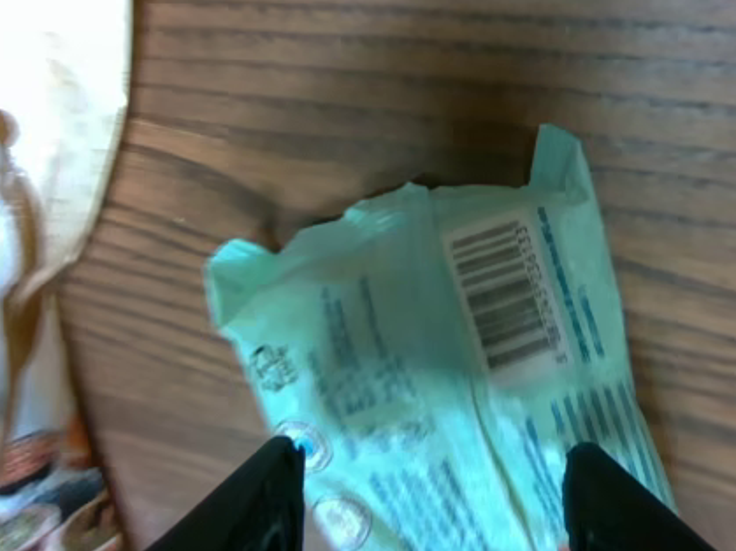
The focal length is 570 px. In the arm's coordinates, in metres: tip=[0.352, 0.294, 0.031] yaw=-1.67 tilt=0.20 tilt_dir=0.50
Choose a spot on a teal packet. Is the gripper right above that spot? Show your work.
Teal packet: at (424, 330)
Spot straight below the gripper: (457, 417)
Error right in the image ≈ -0.007 m
Error up in the image ≈ 0.017 m
Image right, in the arm's axes = (cos(yaw), sin(yaw)) = (cos(-1.67), sin(-1.67)) = (-0.099, -0.995)
Image up, in the arm's axes = (-sin(yaw), cos(yaw)) = (0.995, -0.099)
Move = error right * image right + error up * image up = -0.007 * (-0.099, -0.995) + 0.017 * (0.995, -0.099) = (0.018, 0.005) m
New position = tip + move = (0.352, 0.294) + (0.018, 0.005) = (0.370, 0.299) m
Length of the move = sqrt(0.018^2 + 0.005^2) = 0.019 m
Lined up (within 0.02 m)? 0.019 < 0.02, so yes
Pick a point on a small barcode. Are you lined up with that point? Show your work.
Small barcode: at (494, 253)
Spot straight below the gripper: (457, 417)
Error right in the image ≈ 0.006 m
Error up in the image ≈ 0.032 m
Image right, in the arm's axes = (cos(yaw), sin(yaw)) = (cos(-1.67), sin(-1.67)) = (-0.099, -0.995)
Image up, in the arm's axes = (-sin(yaw), cos(yaw)) = (0.995, -0.099)
Move = error right * image right + error up * image up = 0.006 * (-0.099, -0.995) + 0.032 * (0.995, -0.099) = (0.031, -0.009) m
New position = tip + move = (0.352, 0.294) + (0.031, -0.009) = (0.383, 0.285) m
Length of the move = sqrt(0.031^2 + (-0.009)^2) = 0.032 m
Lined up (within 0.02 m)? 0.032 >= 0.02, so no
